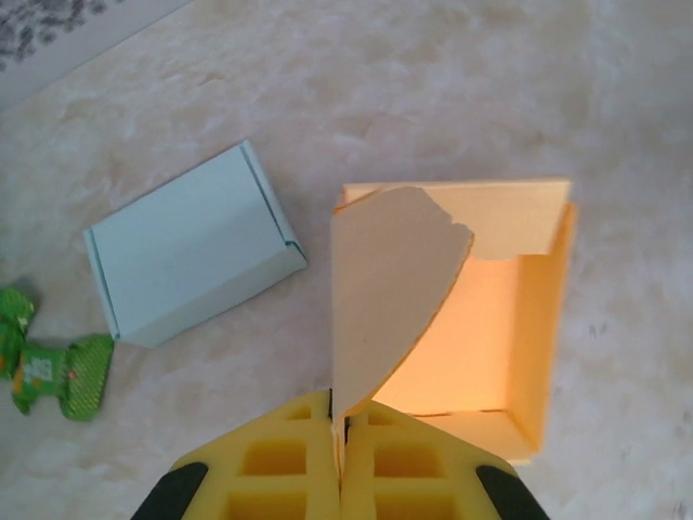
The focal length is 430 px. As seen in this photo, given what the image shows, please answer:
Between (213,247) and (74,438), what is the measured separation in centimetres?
19.4

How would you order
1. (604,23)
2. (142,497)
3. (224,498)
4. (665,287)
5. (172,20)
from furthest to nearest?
(172,20), (604,23), (142,497), (665,287), (224,498)

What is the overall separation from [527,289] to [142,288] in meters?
0.264

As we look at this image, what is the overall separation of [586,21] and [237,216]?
338mm

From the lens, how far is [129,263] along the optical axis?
1.072 feet

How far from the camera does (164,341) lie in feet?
1.136

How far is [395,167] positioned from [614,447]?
25.0 cm

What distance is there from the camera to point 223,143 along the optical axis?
0.396 m

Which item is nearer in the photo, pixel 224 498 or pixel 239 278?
pixel 224 498

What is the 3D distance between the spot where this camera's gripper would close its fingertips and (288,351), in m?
0.237

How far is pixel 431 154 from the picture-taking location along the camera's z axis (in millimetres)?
351

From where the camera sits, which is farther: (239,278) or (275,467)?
(239,278)

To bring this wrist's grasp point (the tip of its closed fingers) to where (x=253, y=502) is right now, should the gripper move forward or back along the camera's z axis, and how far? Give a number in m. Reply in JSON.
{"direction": "back", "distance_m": 0.035}

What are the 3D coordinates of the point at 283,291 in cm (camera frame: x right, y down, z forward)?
(-4.5, 2.3, 34.1)

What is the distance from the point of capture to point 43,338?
371 millimetres

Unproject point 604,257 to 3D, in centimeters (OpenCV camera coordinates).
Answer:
(18.9, -0.5, 30.1)

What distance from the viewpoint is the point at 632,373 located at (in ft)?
0.904

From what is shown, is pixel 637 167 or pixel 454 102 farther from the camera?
pixel 454 102

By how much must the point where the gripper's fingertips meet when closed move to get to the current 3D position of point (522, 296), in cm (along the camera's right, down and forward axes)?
(9.9, -1.7, 13.7)

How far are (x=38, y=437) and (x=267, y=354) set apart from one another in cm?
20.4

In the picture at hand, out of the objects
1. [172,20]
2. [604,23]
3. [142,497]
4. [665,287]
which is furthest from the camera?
[172,20]

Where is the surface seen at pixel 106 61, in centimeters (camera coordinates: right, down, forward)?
(-25.4, -22.1, 45.9)

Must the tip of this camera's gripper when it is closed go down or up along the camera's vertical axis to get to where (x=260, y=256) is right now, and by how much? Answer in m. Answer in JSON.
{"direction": "up", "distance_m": 0.040}

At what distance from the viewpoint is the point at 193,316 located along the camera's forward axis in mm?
330

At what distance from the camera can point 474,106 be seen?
0.357 m

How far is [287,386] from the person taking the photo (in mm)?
318

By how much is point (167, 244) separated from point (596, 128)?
1.133 ft
